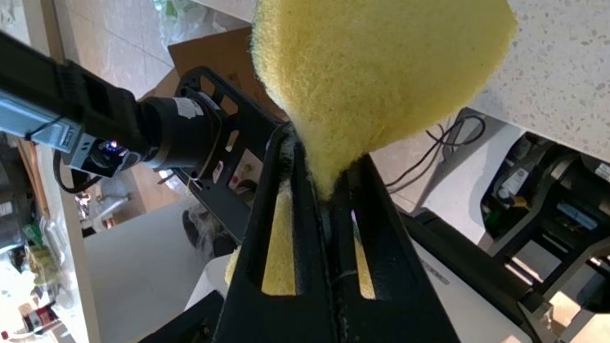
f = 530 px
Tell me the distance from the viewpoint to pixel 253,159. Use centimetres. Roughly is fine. approximately 64 centimetres
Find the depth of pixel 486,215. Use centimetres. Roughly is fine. approximately 116 centimetres
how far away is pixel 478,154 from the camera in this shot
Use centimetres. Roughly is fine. approximately 114 centimetres
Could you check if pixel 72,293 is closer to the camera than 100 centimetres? no
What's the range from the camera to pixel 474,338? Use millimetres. approximately 434 millimetres
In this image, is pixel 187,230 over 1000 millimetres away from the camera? yes
